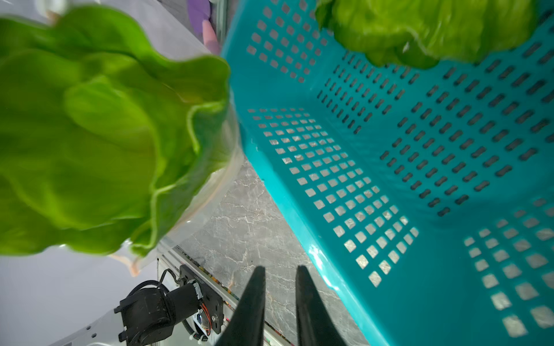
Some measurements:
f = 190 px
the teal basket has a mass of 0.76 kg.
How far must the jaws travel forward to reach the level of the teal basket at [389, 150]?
11.1 centimeters
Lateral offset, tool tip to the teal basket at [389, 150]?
10.5 centimeters right
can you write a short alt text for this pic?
a gripper's view of leafy green lettuce and a teal plastic basket with lots of holes.
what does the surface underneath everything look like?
grey with a cracked, marbled pattern
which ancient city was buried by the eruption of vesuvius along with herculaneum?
pompeii
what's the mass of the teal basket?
the teal basket has a mass of 0.76 kg.
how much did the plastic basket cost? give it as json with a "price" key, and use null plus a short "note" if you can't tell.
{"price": null, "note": "can't tell the price from the photo"}
